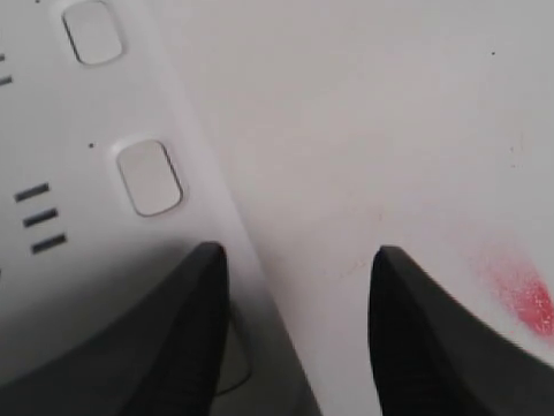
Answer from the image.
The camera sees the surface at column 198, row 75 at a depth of 6.2 in.
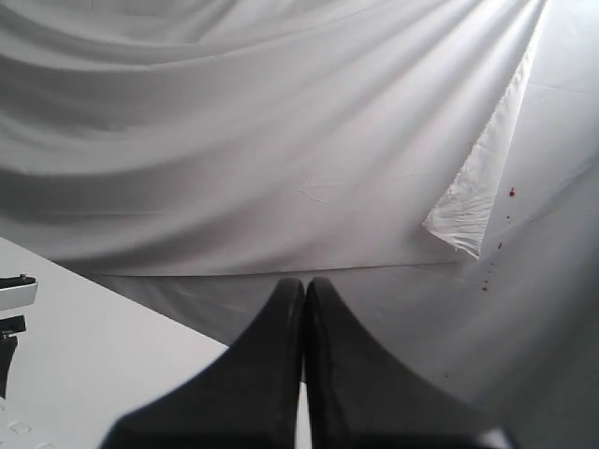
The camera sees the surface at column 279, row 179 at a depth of 50.3 in.
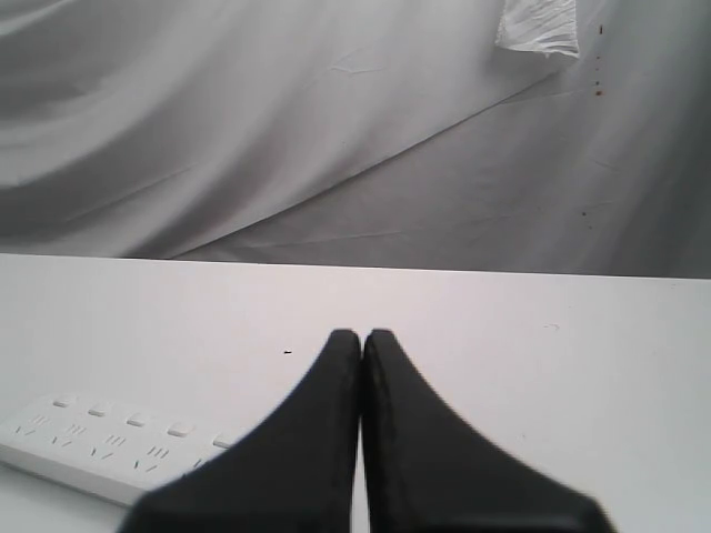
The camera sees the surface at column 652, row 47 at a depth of 40.3 in.
